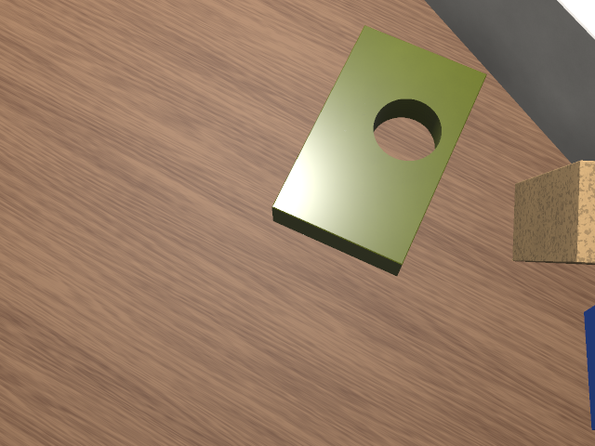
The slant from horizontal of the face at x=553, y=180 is 90 deg.
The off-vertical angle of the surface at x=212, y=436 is 90 deg.
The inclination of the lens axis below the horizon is 71 deg.
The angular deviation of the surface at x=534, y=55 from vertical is 0 deg.
